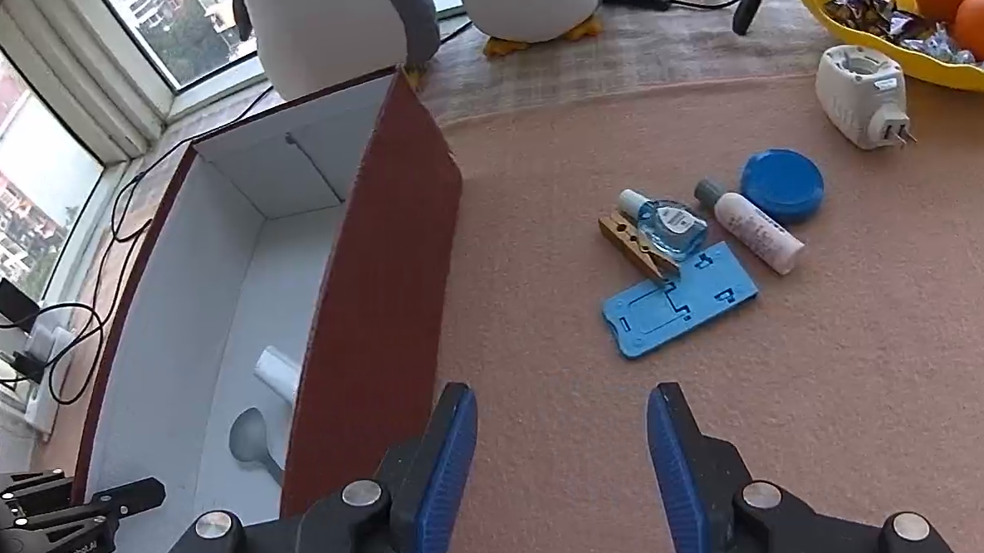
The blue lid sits 277 millimeters from the camera.
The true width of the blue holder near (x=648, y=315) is 28 millimeters.
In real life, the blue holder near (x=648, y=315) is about 77 millimeters long.
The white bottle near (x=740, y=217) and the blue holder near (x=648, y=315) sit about 73 millimeters from each other.
